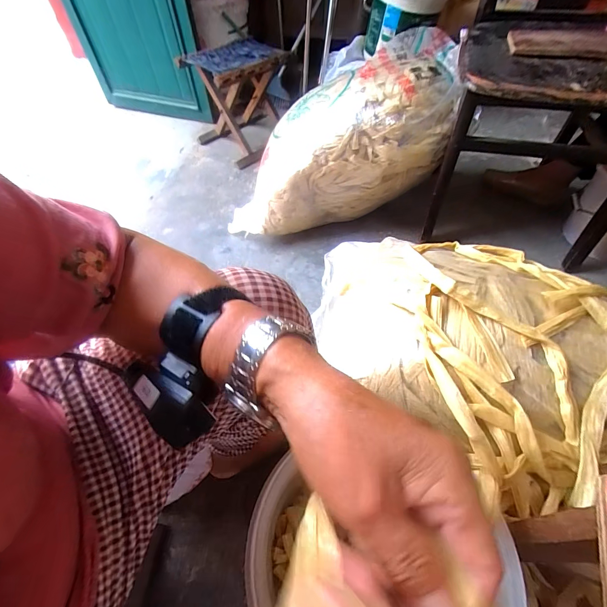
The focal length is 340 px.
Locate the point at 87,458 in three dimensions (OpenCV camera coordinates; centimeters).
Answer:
(-17.9, 12.8, 28.1)

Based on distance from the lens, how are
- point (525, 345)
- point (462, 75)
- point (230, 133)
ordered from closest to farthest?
point (525, 345) < point (462, 75) < point (230, 133)

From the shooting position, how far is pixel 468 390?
0.467 meters

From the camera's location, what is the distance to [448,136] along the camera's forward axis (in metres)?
0.761

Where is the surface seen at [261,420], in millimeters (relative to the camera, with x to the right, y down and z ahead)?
(-24, 67, 196)

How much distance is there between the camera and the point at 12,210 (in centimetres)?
18.2

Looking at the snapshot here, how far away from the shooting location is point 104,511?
0.270m

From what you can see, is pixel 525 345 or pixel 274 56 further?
pixel 274 56

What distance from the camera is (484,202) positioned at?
1062 mm

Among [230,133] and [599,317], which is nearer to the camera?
[599,317]

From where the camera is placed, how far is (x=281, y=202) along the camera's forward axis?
87.1 centimetres

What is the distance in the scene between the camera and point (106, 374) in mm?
305

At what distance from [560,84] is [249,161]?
891 millimetres

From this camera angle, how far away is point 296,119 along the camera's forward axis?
88.3cm

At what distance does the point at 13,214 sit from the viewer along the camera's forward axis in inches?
7.15

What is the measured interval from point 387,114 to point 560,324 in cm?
54.3

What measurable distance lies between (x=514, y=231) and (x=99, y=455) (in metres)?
1.135

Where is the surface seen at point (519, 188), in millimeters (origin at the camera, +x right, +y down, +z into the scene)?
(697, -373, 1096)

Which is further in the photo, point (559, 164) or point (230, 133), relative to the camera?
point (230, 133)

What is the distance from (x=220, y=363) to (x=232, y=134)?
1.270 meters

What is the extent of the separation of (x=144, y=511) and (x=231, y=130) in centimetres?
126.6

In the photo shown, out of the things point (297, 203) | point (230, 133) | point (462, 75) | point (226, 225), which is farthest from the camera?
point (230, 133)
